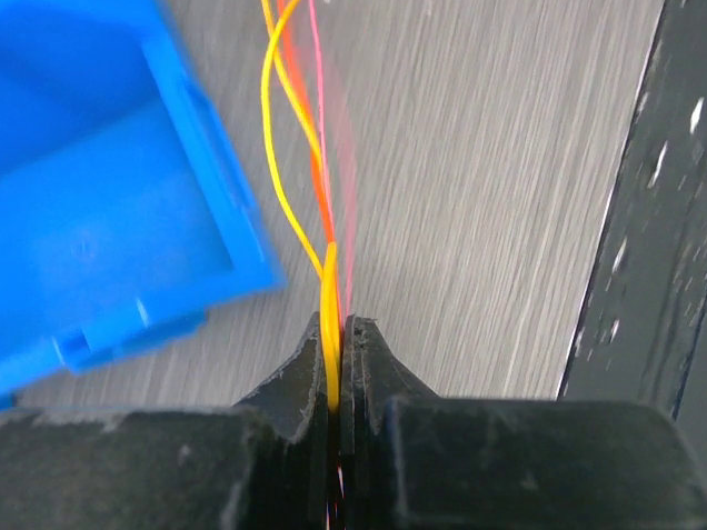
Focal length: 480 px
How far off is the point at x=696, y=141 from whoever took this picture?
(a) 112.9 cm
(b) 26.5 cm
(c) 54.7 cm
(b) 26.5 cm
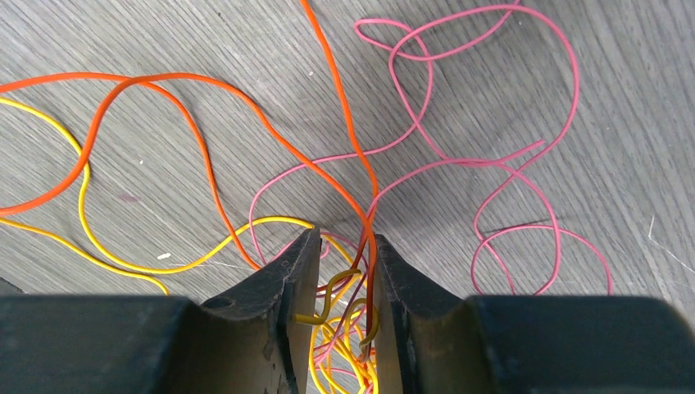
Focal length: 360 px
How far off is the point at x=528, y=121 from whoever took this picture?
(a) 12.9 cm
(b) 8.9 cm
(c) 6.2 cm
(a) 12.9 cm
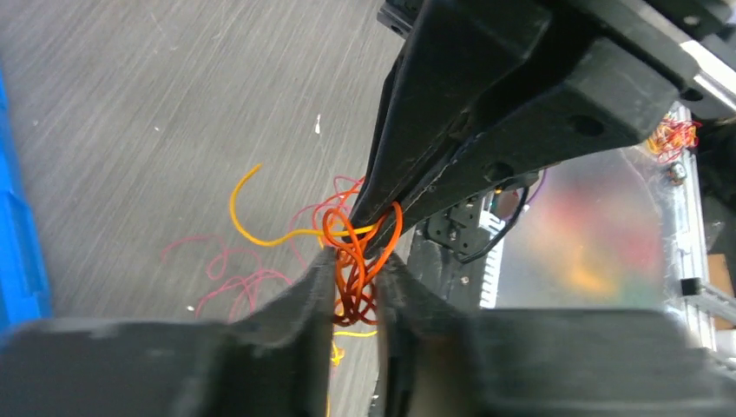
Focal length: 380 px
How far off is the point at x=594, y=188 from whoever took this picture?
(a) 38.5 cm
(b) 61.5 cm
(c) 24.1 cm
(b) 61.5 cm
